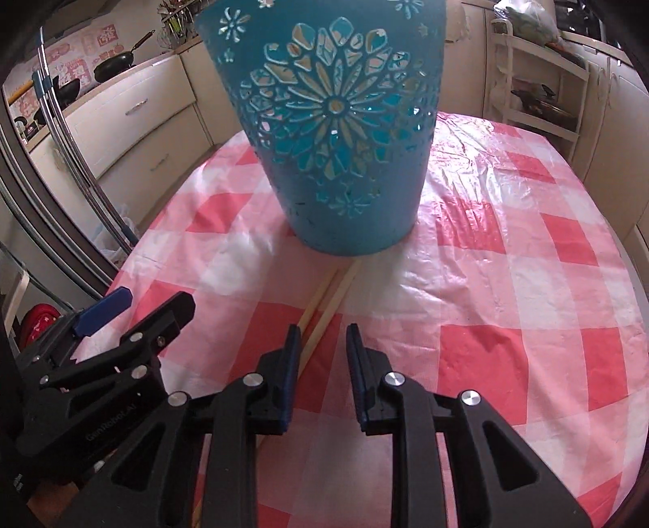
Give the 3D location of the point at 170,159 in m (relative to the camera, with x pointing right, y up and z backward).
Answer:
(-0.799, 0.586, -1.025)

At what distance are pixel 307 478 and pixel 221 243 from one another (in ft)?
0.574

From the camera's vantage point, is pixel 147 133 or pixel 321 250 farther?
pixel 147 133

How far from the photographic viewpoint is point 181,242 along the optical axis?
0.660 feet

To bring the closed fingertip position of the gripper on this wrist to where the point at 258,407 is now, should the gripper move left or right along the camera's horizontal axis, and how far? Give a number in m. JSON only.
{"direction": "left", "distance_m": 0.022}

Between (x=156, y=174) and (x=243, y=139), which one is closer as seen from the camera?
(x=243, y=139)

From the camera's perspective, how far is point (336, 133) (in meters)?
0.091

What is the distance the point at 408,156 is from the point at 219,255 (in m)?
0.150

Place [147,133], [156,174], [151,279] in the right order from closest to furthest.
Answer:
1. [151,279]
2. [147,133]
3. [156,174]

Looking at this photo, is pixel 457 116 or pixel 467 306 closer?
pixel 467 306

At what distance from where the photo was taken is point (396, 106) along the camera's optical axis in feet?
0.268

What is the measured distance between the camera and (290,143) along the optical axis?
99 millimetres

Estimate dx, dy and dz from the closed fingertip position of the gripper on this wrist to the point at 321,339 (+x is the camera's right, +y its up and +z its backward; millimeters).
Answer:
(-3, 1, -1)

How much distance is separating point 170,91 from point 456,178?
137.1cm

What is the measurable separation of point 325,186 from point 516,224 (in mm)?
157

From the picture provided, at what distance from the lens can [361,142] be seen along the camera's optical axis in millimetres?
94

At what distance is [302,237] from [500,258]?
13.8cm

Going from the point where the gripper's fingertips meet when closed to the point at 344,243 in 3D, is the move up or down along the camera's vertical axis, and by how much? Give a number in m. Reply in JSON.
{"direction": "up", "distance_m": 0.054}

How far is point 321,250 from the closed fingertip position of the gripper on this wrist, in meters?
0.062

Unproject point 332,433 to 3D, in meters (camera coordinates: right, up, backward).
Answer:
(0.004, -0.075, -0.099)

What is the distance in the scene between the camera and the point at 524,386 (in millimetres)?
89

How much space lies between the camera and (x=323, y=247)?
0.161m

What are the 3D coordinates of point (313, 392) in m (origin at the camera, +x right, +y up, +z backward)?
(-0.005, -0.059, -0.113)

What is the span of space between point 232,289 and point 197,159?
1.426 meters

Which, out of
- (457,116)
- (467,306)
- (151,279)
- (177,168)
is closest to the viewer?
(467,306)

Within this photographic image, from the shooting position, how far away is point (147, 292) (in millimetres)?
171

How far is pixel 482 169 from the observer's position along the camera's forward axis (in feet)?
0.649
